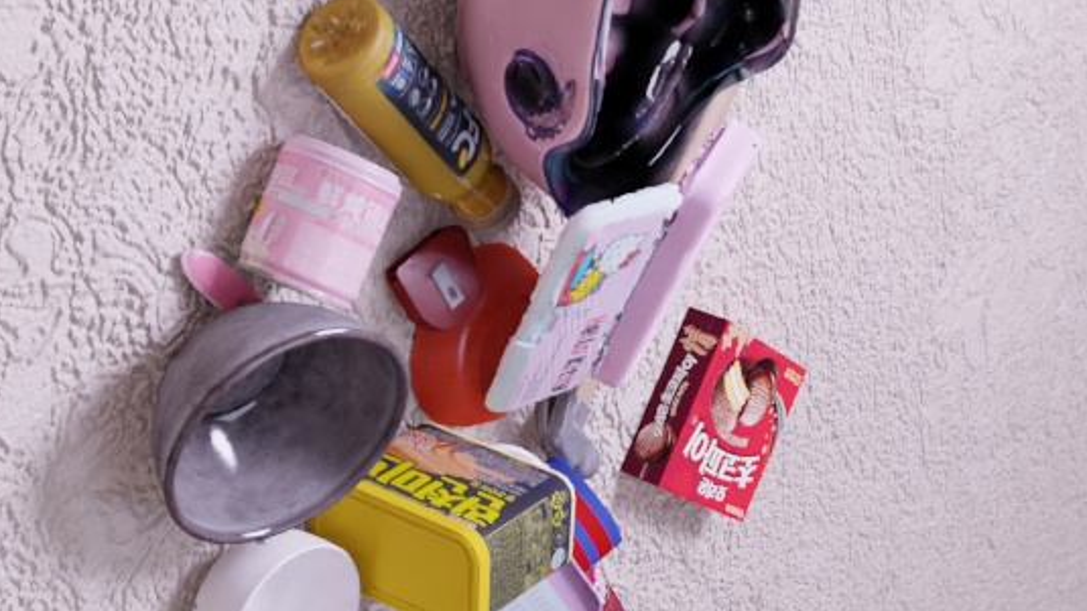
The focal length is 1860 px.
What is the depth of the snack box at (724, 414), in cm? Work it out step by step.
Edge pixels: (748, 331), (676, 496)
Actual size ≈ 13.9 cm
Size in pixels = √((748 − 676)² + (496 − 331)²) = 180 px
Depth = focal length × actual size ÷ size in pixels = 1860 × 13.9 ÷ 180 = 143.6 cm
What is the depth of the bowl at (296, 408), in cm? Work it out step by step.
Edge pixels: (151, 420), (403, 420)
Actual size ≈ 13.2 cm
Size in pixels = 403 − 151 = 252 px
Depth = focal length × actual size ÷ size in pixels = 1860 × 13.2 ÷ 252 = 97.4 cm
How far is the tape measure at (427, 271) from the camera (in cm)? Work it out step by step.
Edge pixels: (441, 228), (441, 330)
Actual size ≈ 6.1 cm
Size in pixels = 330 − 228 = 102 px
Depth = focal length × actual size ÷ size in pixels = 1860 × 6.1 ÷ 102 = 111.2 cm
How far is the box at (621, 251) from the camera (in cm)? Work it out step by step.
Edge pixels: (747, 127), (487, 406)
Actual size ≈ 22.8 cm
Size in pixels = √((747 − 487)² + (406 − 127)²) = 381 px
Depth = focal length × actual size ÷ size in pixels = 1860 × 22.8 ÷ 381 = 111.3 cm
